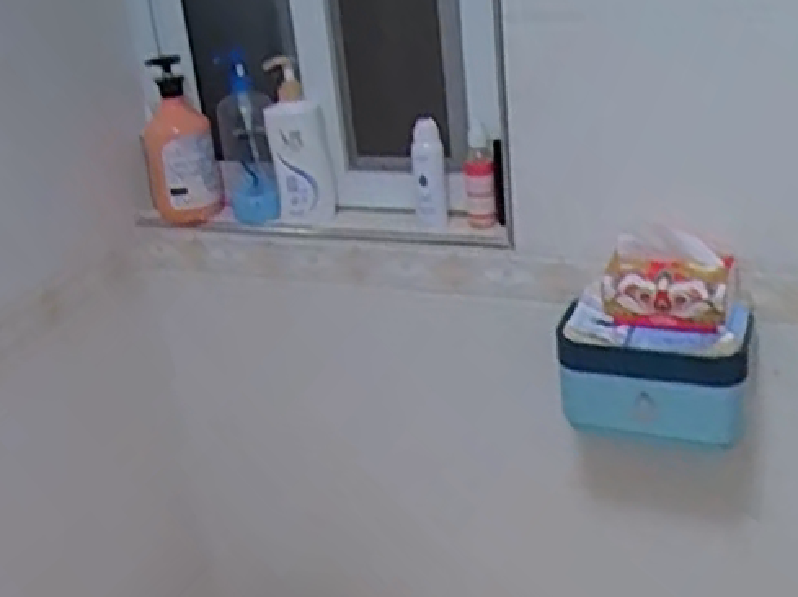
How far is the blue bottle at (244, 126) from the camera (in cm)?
149.3
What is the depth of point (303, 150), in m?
1.41
